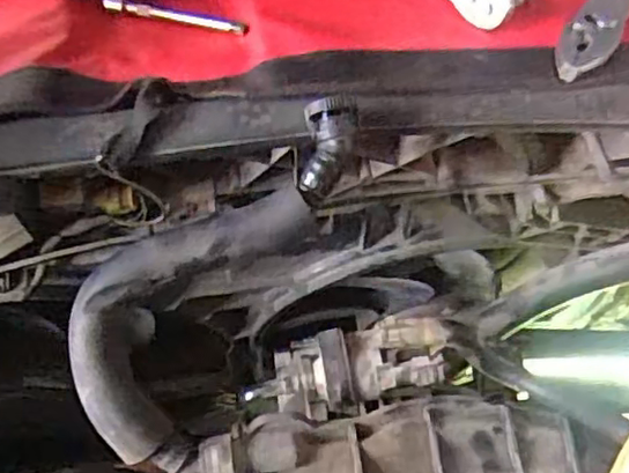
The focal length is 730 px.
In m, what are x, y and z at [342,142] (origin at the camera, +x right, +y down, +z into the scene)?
(0.015, -0.050, 0.394)

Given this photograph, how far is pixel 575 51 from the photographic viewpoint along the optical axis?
0.425 m

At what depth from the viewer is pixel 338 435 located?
1.344ft

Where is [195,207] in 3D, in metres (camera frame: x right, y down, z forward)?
(-0.073, -0.018, 0.448)

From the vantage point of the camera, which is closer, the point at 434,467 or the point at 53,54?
the point at 434,467

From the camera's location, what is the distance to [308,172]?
0.390 m

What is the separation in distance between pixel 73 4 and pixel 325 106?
0.676ft

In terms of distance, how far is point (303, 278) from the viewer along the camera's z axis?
583 mm

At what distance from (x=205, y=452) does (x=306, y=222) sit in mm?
137

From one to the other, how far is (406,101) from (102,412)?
0.238 m

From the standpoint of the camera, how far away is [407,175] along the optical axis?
47.1 centimetres

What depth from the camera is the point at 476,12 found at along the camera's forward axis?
45.7cm

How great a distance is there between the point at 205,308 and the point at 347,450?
0.765 ft

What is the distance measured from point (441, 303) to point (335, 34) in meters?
0.274

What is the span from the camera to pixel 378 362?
397 mm

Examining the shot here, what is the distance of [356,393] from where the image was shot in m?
0.395

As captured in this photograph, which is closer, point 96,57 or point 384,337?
point 384,337

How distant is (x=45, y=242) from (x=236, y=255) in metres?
0.140

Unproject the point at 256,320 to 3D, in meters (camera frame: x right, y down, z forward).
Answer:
(-0.050, 0.073, 0.627)

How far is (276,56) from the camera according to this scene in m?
0.457

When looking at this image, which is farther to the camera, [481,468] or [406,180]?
[406,180]
